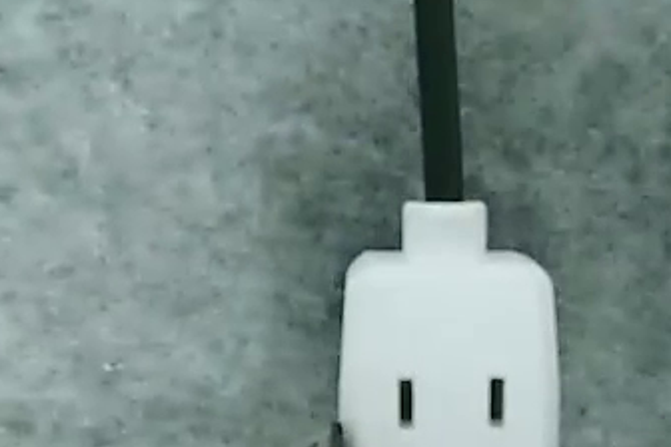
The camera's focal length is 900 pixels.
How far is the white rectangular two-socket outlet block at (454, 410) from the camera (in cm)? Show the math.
Actual span ≈ 3.0 cm
Edges: (338, 410), (558, 410)
Span in pixels = 558 − 338 = 220 px
Depth = focal length × actual span ÷ span in pixels = 900 × 3.0 ÷ 220 = 12.3 cm
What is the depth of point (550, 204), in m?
0.138
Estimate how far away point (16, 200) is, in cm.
12.7
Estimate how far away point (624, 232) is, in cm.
14.1
